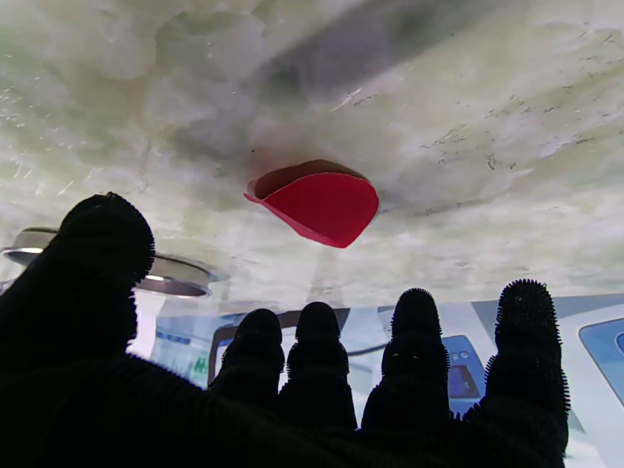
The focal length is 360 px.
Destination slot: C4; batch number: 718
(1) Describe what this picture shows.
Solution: A black, ridged robotic hand reaches over a pale marbled surface holding a curled red piece of material and a round metal dish, with blue and white equipment in the background.
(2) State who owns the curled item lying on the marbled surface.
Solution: Can't tell from the photo.
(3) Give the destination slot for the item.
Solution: Slot C4
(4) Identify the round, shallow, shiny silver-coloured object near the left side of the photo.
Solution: It looks like a shallow, round metal dish.
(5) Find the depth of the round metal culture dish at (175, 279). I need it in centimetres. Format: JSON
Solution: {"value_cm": 36.1}
